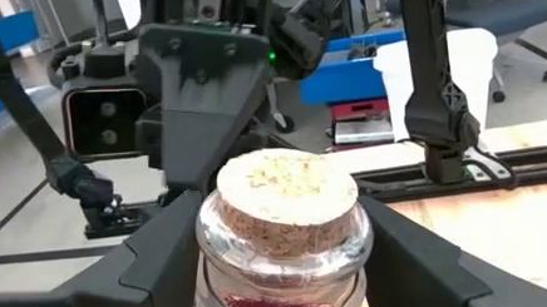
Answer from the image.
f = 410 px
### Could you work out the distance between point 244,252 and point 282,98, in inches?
113.0 inches

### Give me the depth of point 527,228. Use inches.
22.3 inches

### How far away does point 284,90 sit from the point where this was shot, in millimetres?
3006 millimetres

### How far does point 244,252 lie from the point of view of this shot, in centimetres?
8.4 centimetres

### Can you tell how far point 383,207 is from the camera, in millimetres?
100 millimetres

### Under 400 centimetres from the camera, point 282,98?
yes

